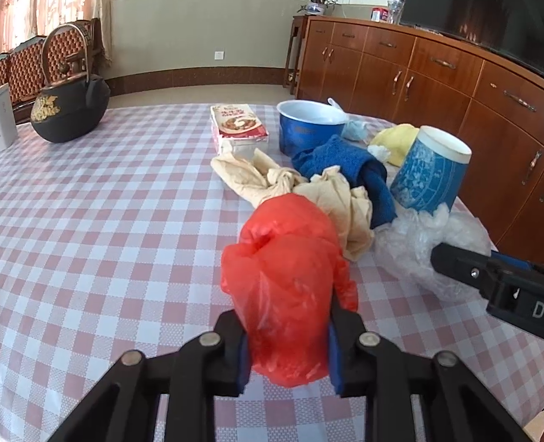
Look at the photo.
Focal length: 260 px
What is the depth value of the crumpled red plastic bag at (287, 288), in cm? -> about 9.0 centimetres
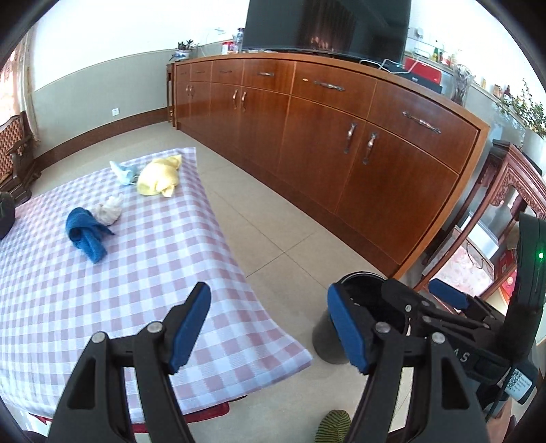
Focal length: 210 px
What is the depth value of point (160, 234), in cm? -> about 26.6 centimetres
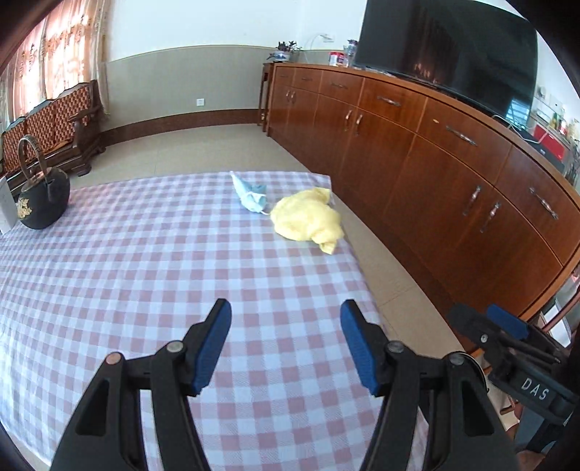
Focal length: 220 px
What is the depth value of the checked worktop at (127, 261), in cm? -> about 23.3 centimetres
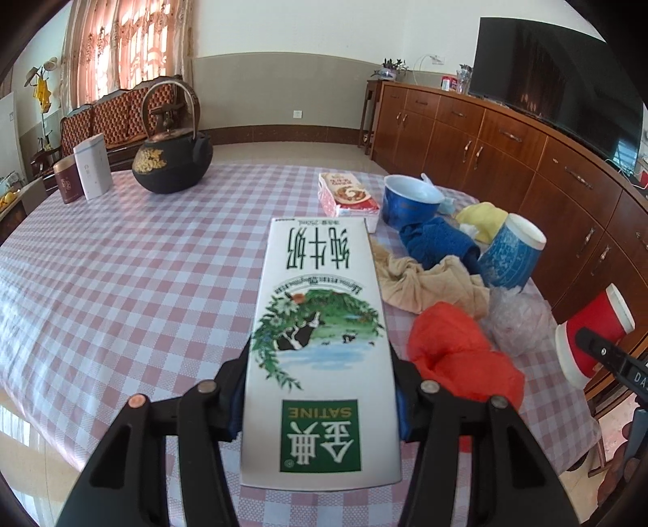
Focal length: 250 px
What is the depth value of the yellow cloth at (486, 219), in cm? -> about 28.8 centimetres
